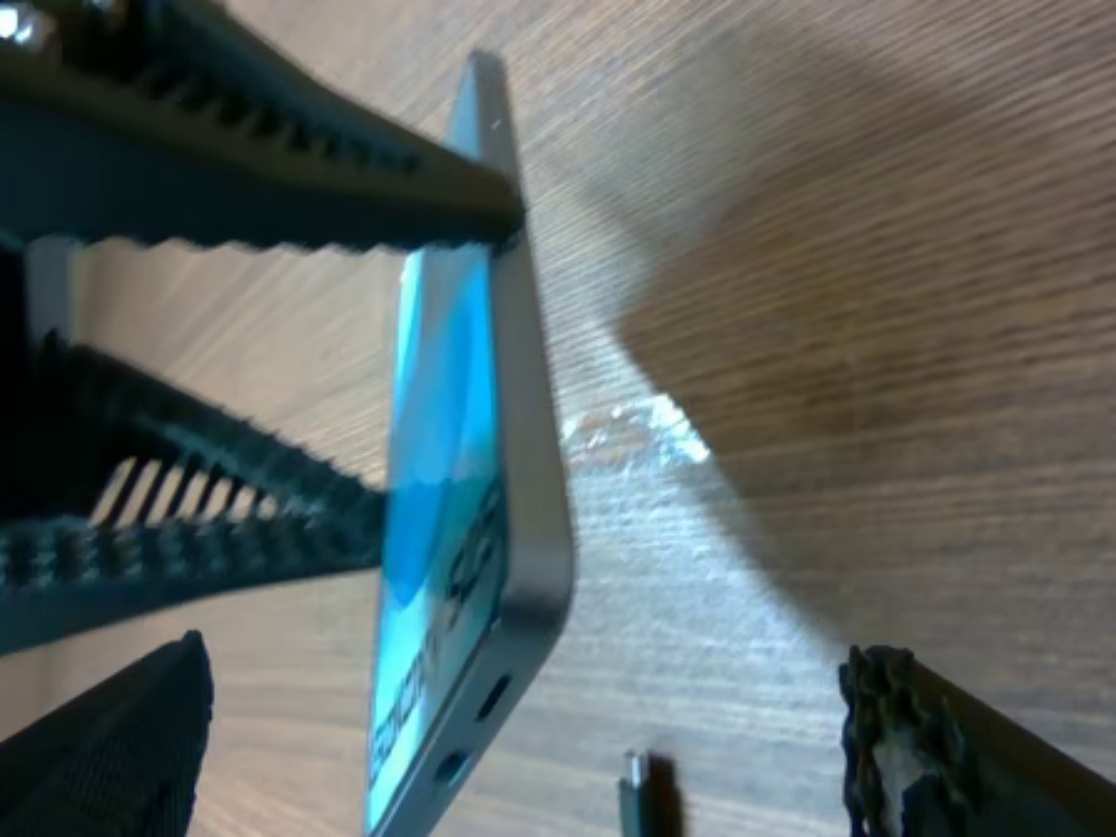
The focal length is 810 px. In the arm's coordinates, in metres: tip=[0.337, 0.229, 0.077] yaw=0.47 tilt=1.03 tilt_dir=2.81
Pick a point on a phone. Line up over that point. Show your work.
Phone: at (477, 561)
Where the gripper would land: (530, 683)
Offset right in the picture ≈ 0.003 m
Offset up in the picture ≈ 0.014 m
Picture right, in the arm's axes = (cos(yaw), sin(yaw)) = (cos(0.47), sin(0.47)) = (0.892, 0.453)
Picture up, in the arm's axes = (-sin(yaw), cos(yaw)) = (-0.453, 0.892)
Move = offset right × picture right + offset up × picture up = 0.003 × (0.892, 0.453) + 0.014 × (-0.453, 0.892) = (-0.004, 0.014) m
Target = tip + move = (0.337, 0.229) + (-0.004, 0.014) = (0.333, 0.243) m
Length of the move = √((-0.004)² + 0.014²) = 0.015 m
Lined up already (within 0.02 m)? 0.015 < 0.02, so yes
